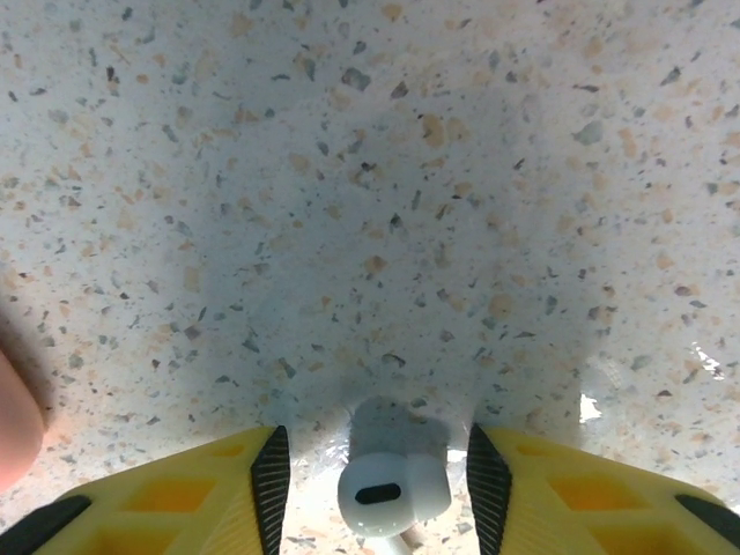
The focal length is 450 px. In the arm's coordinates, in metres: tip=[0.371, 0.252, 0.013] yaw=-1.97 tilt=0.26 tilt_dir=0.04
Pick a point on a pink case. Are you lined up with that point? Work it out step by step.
Pink case: at (21, 422)
Where the gripper would land: (378, 450)
Error right in the picture ≈ -0.073 m
Error up in the picture ≈ 0.007 m
Picture right, in the arm's axes = (cos(yaw), sin(yaw)) = (cos(-1.97), sin(-1.97)) = (-0.389, -0.921)
Picture up, in the arm's axes = (-sin(yaw), cos(yaw)) = (0.921, -0.389)
Move = error right × picture right + error up × picture up = -0.073 × (-0.389, -0.921) + 0.007 × (0.921, -0.389) = (0.035, 0.065) m
Target = tip + move = (0.371, 0.252) + (0.035, 0.065) = (0.406, 0.317) m
Length of the move = √(0.035² + 0.065²) = 0.074 m
Lined up (within 0.02 m)? 0.074 ≥ 0.02, so no
